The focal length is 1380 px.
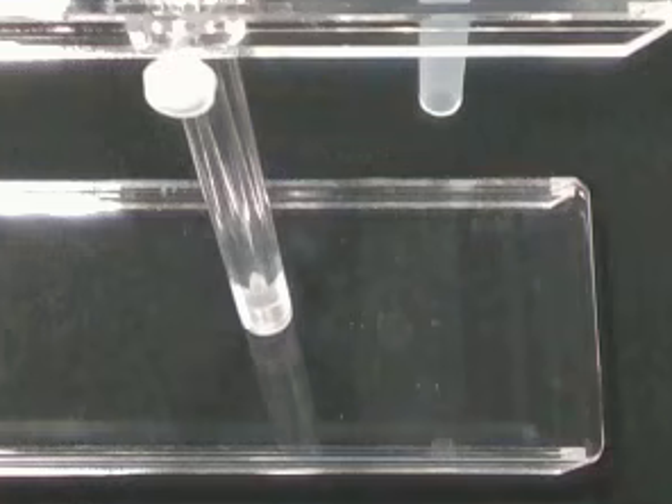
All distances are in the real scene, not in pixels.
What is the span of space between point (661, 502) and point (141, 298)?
0.166m

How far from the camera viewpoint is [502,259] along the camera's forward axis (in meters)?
0.424

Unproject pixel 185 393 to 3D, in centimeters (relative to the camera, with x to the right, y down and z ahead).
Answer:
(-4.4, 4.2, 40.8)

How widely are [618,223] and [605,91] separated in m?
0.052

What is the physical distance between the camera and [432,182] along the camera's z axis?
0.440 meters

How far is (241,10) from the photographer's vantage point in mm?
245

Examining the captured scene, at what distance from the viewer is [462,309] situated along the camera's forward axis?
41.6 centimetres

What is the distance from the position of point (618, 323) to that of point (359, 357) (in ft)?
0.258

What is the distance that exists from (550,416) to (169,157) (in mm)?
152

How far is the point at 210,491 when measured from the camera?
0.393m

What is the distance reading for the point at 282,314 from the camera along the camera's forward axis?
16.02 inches

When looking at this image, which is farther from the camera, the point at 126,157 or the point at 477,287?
the point at 126,157

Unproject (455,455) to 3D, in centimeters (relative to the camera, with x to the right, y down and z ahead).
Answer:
(3.4, 5.8, 39.2)

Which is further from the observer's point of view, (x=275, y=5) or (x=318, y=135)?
(x=318, y=135)

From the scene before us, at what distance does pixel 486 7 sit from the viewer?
9.40 inches

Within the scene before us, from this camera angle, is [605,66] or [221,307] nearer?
[221,307]

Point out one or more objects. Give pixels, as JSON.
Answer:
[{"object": "transparent stand", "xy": [418, 318]}]

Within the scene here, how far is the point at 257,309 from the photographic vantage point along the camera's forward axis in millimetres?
398
